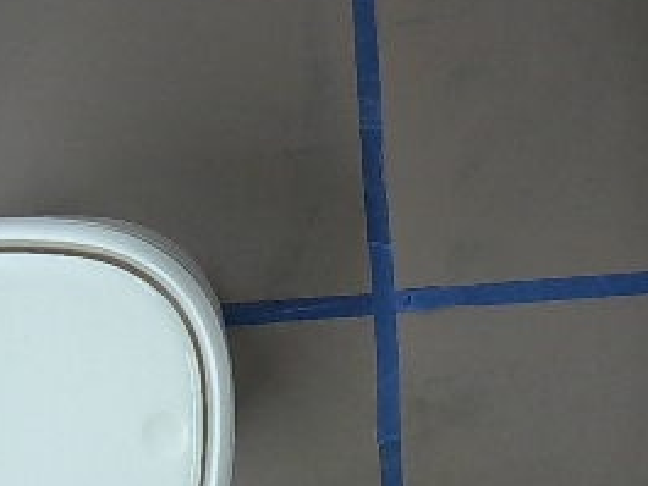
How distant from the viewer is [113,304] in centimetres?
35.4

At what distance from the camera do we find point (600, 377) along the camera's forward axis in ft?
1.665

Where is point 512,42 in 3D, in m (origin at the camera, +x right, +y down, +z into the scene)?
(0.080, -0.085, 0.493)

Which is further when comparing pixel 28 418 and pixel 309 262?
pixel 309 262

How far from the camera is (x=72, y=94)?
48.1 cm

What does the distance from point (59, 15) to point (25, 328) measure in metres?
0.177

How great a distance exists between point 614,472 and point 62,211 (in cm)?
27.3

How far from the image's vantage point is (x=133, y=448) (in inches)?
14.05

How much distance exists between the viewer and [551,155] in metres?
0.498

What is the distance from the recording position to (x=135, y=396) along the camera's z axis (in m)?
0.356

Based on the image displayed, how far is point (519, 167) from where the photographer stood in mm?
498

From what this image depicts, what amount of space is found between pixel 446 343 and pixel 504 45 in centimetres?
13.1

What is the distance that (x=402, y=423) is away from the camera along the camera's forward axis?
503 millimetres

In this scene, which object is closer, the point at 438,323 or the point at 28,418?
the point at 28,418

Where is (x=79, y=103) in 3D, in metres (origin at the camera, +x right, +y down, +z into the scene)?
(-0.104, -0.059, 0.482)

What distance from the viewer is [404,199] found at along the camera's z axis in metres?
0.495

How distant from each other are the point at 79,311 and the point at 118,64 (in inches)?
6.35

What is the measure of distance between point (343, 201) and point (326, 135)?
1.15 inches

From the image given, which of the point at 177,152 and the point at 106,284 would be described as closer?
the point at 106,284

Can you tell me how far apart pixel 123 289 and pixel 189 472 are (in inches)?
2.47

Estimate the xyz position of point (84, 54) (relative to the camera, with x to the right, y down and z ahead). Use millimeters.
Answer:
(-101, -79, 480)
